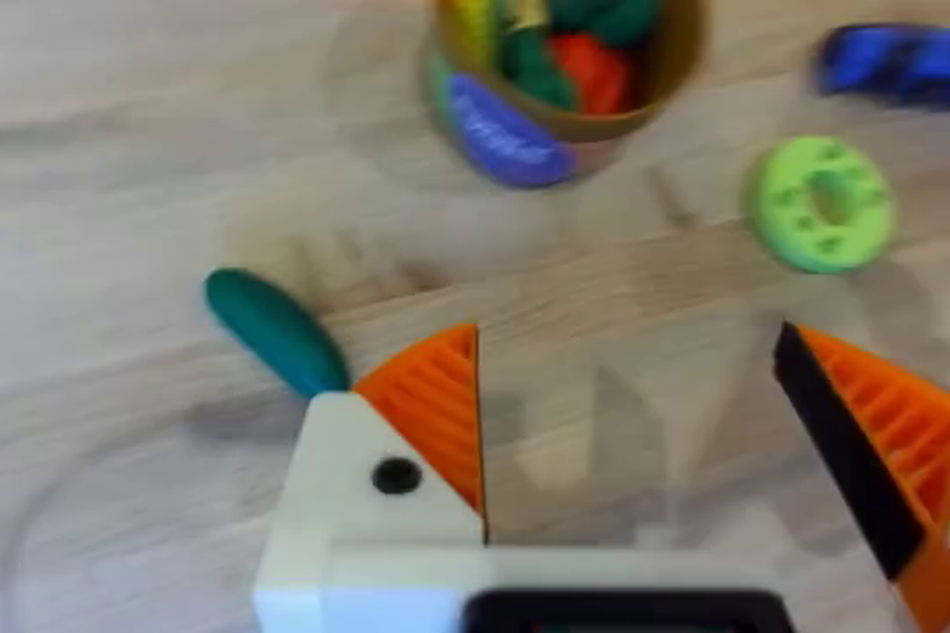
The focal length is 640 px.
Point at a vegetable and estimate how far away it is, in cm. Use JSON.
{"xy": [275, 329], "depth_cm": 31.0}
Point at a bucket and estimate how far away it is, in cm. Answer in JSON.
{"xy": [560, 80], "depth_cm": 31.4}
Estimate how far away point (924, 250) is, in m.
0.435
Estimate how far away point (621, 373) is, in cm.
37.0
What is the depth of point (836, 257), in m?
0.396
